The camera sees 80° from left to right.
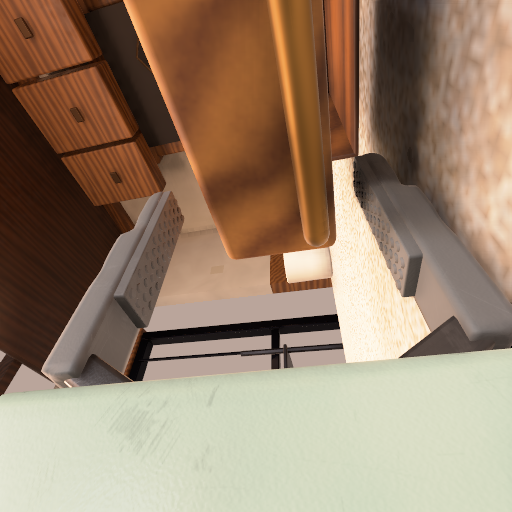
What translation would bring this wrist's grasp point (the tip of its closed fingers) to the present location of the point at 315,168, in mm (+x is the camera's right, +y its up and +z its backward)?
(12, -8, 57)

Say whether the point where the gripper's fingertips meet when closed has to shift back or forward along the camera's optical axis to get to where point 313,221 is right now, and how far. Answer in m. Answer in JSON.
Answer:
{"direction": "back", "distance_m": 0.045}

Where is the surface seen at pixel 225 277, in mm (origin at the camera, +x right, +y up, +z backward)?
(-287, -202, -2875)

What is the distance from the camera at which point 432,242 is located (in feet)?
0.246

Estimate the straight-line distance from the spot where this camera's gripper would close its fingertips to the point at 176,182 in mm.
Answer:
3122

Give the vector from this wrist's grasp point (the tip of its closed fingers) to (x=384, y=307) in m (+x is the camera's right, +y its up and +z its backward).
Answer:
(0.072, -0.059, -0.046)

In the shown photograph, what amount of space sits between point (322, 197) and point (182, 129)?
4.5cm

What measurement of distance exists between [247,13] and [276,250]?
7.5 cm

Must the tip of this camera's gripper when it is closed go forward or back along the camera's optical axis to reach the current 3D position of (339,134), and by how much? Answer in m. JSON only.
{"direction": "forward", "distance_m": 0.082}

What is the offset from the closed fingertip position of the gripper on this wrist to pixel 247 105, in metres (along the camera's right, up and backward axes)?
(-0.005, 0.012, 0.049)

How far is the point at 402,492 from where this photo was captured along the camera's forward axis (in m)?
0.030

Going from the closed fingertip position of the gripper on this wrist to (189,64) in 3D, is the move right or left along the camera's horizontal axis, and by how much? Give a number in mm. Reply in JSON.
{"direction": "left", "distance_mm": 19}

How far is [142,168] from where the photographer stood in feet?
8.132

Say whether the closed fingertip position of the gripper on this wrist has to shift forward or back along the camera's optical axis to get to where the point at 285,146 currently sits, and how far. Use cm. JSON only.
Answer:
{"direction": "back", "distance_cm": 4.1}

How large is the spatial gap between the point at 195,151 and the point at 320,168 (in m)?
0.040

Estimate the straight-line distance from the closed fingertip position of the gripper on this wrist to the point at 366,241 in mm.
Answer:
106

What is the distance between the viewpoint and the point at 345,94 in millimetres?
194

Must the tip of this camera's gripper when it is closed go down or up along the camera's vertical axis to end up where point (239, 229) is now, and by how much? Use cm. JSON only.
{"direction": "down", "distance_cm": 1.9}

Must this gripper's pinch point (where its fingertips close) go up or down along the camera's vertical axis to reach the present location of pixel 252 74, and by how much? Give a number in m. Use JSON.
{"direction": "up", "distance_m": 0.017}

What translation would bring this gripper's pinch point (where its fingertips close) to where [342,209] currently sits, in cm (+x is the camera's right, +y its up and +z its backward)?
(8.9, 2.0, -19.2)
